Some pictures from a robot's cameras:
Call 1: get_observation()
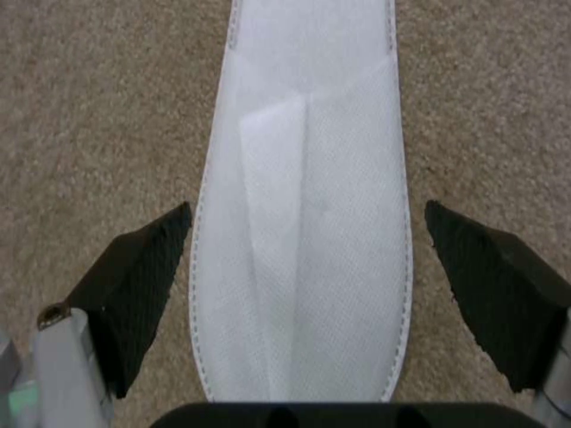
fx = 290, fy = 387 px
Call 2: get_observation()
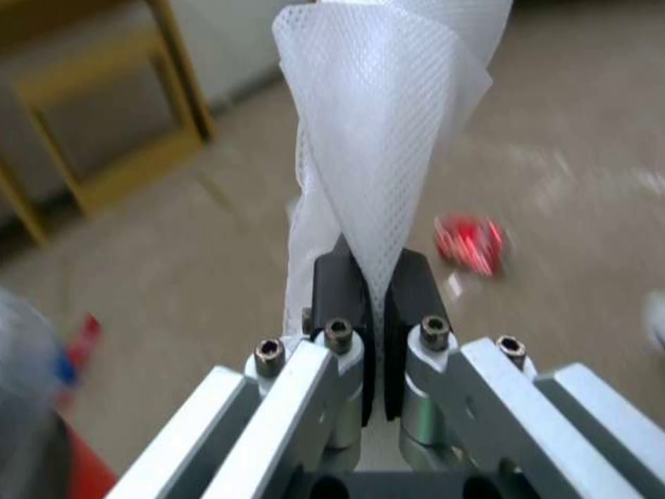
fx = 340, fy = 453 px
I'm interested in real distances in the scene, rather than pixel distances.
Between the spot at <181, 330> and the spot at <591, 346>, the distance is 87 centimetres.
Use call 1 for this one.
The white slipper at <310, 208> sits 14 centimetres from the camera.
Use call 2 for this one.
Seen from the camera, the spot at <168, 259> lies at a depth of 117 centimetres.
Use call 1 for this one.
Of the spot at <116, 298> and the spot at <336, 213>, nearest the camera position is the spot at <116, 298>.
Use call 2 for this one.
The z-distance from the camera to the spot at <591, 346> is 53 centimetres.
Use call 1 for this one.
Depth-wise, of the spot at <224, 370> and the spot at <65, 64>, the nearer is the spot at <224, 370>.
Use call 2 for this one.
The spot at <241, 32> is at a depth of 222 centimetres.
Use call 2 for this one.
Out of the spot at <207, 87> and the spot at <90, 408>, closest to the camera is the spot at <90, 408>.
